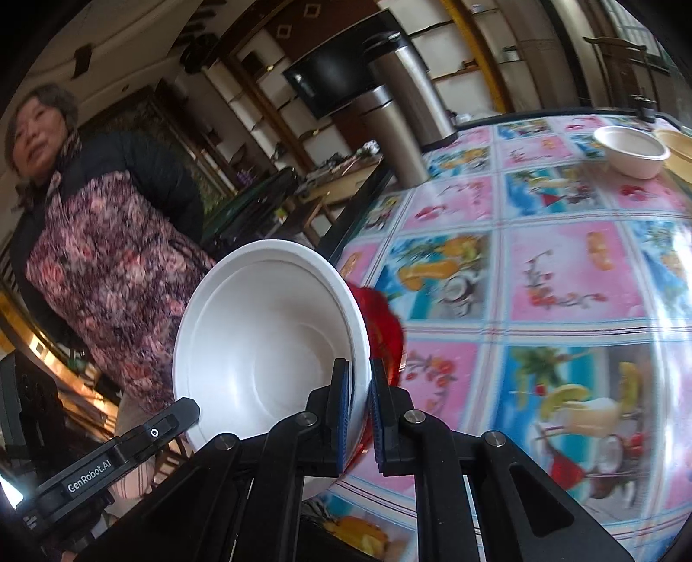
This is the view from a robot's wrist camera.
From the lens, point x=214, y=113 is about 243.1 centimetres away.
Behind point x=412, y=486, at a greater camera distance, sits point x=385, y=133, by 22.6 centimetres.
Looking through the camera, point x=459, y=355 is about 18.4 centimetres away.
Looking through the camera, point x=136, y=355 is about 35.0 centimetres away.
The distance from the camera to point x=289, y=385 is 17.0 centimetres.
